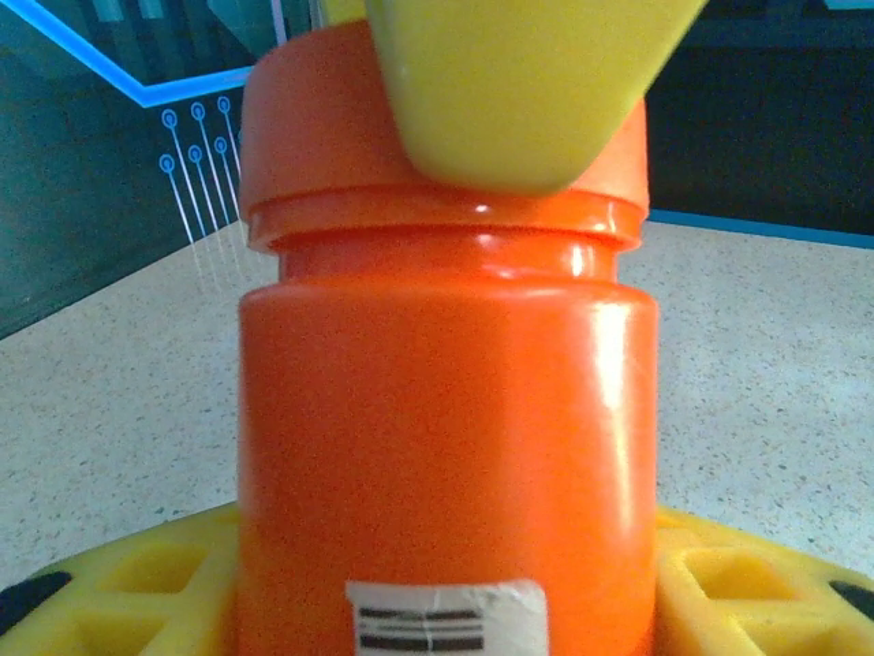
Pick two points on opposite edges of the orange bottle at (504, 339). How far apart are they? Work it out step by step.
Real size ≈ 4.2 cm
Endpoints: (243, 338), (656, 341)
Apparent size = √((656 − 243)² + (341 − 338)²) = 413 px
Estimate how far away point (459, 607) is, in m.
0.04
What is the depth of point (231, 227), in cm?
60.8
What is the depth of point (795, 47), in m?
0.51
